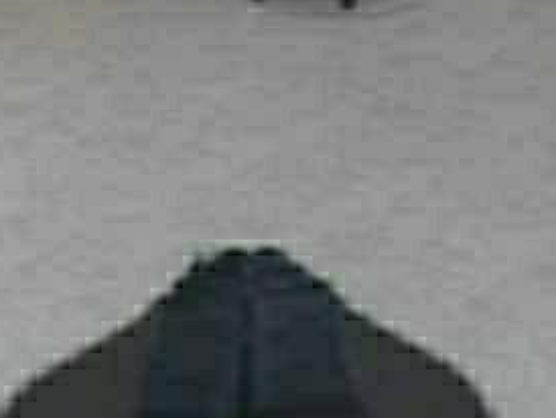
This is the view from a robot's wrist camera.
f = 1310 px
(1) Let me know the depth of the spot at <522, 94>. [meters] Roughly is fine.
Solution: Approximately 3.73 meters.
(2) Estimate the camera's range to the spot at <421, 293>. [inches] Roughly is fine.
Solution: Estimated at 104 inches.
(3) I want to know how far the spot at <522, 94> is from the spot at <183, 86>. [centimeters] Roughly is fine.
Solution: About 98 centimeters, straight-line.
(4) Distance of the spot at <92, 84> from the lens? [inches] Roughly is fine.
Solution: The depth is 152 inches.
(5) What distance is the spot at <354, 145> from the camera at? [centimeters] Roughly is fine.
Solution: Estimated at 339 centimeters.
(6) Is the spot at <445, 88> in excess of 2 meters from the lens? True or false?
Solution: True
